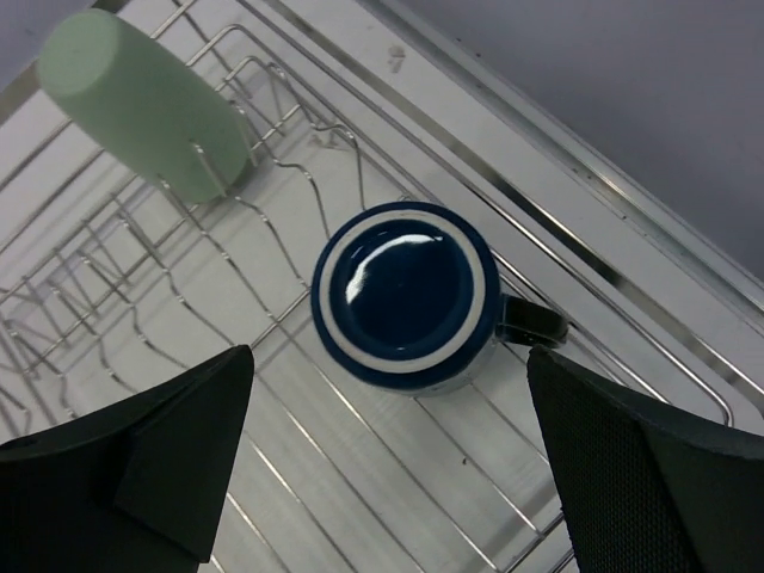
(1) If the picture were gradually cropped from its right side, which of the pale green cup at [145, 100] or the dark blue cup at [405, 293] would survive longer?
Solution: The pale green cup.
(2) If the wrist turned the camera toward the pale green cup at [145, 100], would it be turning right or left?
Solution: Left.
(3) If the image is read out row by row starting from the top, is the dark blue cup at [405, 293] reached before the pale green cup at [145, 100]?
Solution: No.
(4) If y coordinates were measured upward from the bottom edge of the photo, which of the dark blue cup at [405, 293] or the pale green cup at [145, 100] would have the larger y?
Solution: The pale green cup.
